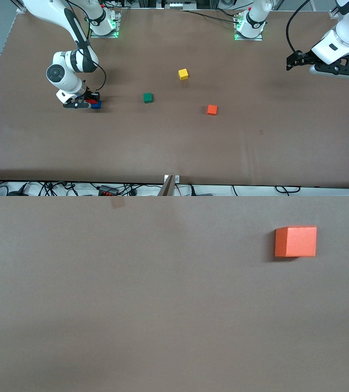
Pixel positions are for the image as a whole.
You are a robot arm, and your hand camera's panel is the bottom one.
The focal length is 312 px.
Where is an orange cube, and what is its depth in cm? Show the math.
Position in the image: (296, 242)
Opposite edges: (294, 226), (294, 257)
Size in the image = 257 - 226 = 31 px
Physical size ≈ 5.1 cm
Distance from the camera = focal length · physical size / size in the image = 312 · 5.1 / 31 = 51.3 cm
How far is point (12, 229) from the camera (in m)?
0.55
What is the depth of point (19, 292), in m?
0.57
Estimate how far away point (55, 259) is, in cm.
56.0
